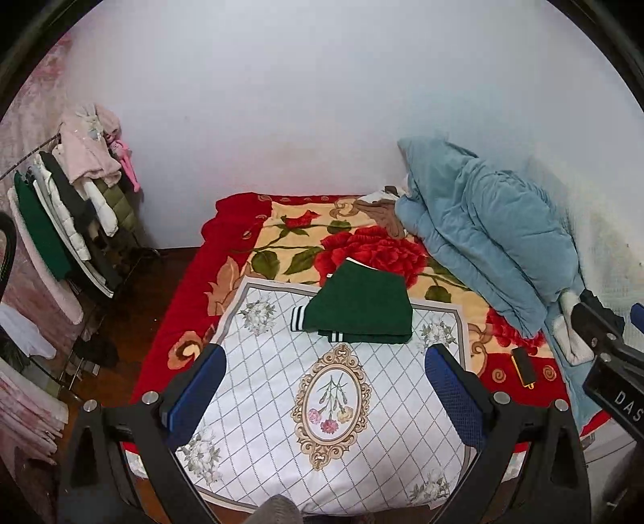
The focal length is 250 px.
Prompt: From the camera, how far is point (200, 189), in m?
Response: 1.297 m

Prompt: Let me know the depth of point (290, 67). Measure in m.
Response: 0.849 m

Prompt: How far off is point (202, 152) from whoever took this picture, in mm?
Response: 1136 mm

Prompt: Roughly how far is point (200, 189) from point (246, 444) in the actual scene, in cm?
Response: 135.0 cm

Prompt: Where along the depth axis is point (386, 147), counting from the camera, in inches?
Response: 44.4 in

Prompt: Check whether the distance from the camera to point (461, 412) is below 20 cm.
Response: Yes

